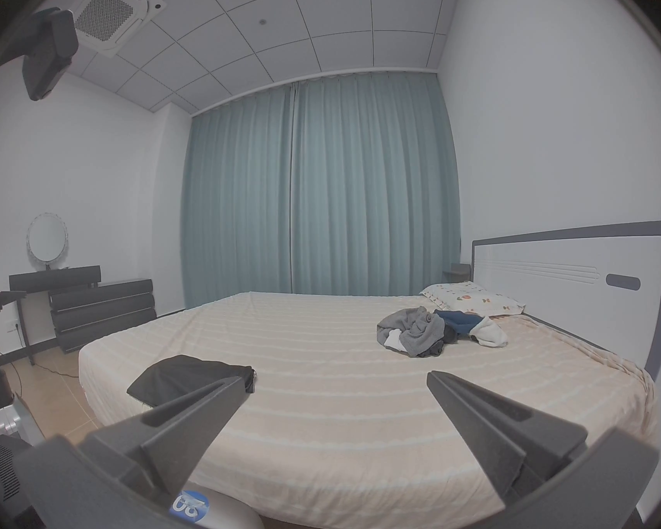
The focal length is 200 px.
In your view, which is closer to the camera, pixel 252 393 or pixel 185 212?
pixel 252 393

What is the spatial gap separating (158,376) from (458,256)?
2.23 meters

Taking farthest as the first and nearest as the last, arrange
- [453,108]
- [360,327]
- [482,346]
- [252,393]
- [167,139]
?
[167,139] → [453,108] → [360,327] → [482,346] → [252,393]

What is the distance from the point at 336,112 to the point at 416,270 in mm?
1882

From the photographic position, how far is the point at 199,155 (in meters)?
2.25

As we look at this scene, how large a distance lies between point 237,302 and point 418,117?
8.075ft

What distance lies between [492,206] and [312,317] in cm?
145.1

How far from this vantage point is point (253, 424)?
31.1 centimetres

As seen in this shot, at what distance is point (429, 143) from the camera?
174.0 centimetres

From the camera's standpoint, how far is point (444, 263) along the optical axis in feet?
5.92

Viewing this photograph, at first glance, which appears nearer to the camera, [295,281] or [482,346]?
[482,346]

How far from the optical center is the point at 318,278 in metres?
2.01

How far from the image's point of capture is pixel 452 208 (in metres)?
1.73

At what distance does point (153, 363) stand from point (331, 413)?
0.58 metres

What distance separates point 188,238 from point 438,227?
2956mm

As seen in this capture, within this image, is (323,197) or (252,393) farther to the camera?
(323,197)

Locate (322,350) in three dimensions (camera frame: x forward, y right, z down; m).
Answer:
(0.656, -0.026, 0.295)

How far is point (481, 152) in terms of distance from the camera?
4.037 feet

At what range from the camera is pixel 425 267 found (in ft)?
6.02

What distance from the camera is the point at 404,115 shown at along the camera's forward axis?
1.77 meters

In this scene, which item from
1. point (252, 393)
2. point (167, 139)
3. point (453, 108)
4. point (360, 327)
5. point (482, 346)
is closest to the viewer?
point (252, 393)

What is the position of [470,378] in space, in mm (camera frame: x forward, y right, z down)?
(422, 380, 301)

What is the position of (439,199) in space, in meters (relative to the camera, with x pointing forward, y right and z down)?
(1.764, 1.055, -0.640)
